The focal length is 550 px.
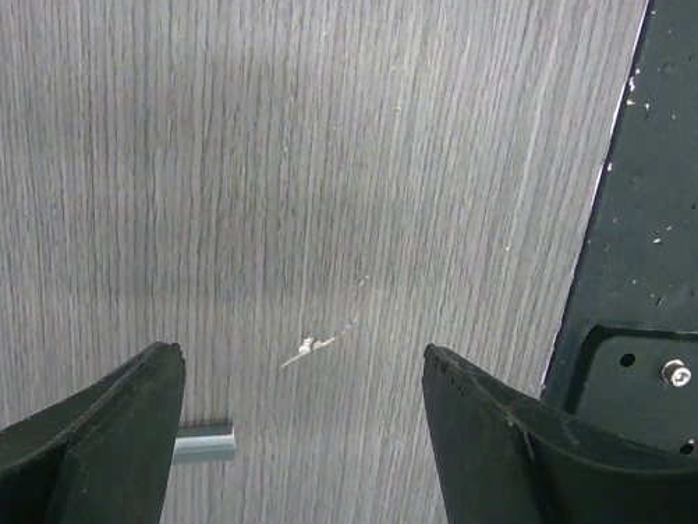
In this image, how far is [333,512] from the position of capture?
23.5cm

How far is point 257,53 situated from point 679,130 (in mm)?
153

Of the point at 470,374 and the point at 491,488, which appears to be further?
the point at 470,374

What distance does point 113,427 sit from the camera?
9.1 centimetres

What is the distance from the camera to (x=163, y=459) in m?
0.123

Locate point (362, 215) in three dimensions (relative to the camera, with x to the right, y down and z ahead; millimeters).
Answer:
(5, -17, 199)

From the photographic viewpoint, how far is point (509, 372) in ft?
0.744

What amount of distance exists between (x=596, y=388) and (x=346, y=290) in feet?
0.378

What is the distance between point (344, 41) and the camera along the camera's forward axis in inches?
7.16

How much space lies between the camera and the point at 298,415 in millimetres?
219

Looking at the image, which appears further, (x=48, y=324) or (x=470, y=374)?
(x=48, y=324)

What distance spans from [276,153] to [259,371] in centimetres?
8.3

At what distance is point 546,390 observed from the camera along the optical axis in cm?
23.2

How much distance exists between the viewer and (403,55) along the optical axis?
18.6cm

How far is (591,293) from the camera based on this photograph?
8.71 inches

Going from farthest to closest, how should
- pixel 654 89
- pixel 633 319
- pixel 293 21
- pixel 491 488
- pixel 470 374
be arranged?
pixel 633 319 > pixel 654 89 > pixel 293 21 > pixel 470 374 > pixel 491 488

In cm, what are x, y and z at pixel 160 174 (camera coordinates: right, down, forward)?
(-6.4, -3.0, 18.5)

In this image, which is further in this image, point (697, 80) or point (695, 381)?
point (695, 381)

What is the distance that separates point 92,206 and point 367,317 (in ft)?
0.350

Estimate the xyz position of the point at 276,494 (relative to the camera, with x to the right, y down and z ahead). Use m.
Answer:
(-0.031, 0.100, 0.228)

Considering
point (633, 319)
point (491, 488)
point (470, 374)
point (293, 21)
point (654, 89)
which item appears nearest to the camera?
point (491, 488)

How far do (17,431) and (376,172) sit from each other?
0.465ft

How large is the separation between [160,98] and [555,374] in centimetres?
18.6
